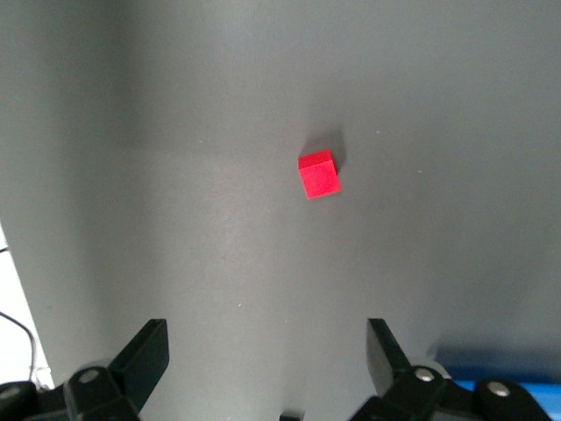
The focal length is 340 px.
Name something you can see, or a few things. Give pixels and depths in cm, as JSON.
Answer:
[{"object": "red cube", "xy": [317, 174], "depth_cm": 34.1}]

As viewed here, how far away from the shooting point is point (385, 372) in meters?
0.119

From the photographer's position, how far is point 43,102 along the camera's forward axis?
35.4cm

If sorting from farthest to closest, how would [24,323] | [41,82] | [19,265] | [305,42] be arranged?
[24,323], [19,265], [41,82], [305,42]

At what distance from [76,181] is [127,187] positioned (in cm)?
6.0

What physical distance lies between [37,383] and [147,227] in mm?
367

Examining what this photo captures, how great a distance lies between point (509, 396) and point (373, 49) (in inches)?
12.39

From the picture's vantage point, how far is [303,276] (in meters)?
0.446

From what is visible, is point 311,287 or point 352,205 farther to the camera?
point 311,287

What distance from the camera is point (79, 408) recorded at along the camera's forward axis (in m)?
0.093

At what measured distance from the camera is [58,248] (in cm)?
43.3

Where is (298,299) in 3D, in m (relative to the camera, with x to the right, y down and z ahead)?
(0.021, 0.119, 0.462)

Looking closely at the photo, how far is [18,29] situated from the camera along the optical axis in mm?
326

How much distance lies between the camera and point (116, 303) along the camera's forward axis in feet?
1.541

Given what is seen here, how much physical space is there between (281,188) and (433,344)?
0.327 m

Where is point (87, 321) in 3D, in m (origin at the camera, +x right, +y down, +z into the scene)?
(-0.281, 0.158, 0.484)

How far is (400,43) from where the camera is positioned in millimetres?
323

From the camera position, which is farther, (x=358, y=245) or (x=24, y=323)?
(x=24, y=323)
